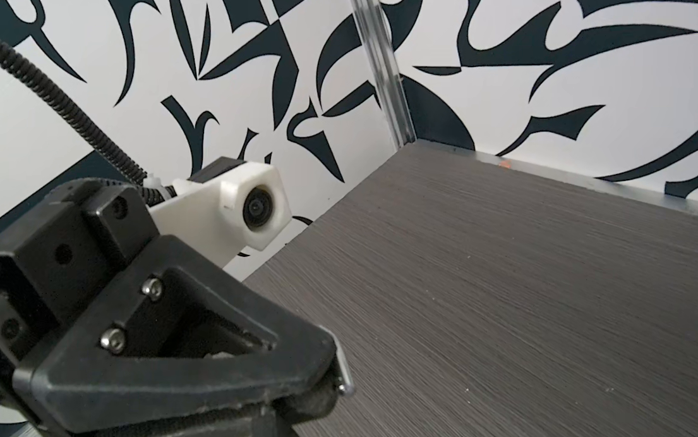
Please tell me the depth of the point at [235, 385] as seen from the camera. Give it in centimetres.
That's 10.4 centimetres.

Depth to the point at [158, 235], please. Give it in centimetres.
I'd estimate 14.8 centimetres.

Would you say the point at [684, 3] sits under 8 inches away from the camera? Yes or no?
No

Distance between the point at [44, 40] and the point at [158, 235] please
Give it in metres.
Straight line: 0.533 metres.

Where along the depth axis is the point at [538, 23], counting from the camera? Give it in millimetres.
I'd estimate 591 millimetres.

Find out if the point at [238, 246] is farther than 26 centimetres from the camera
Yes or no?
No

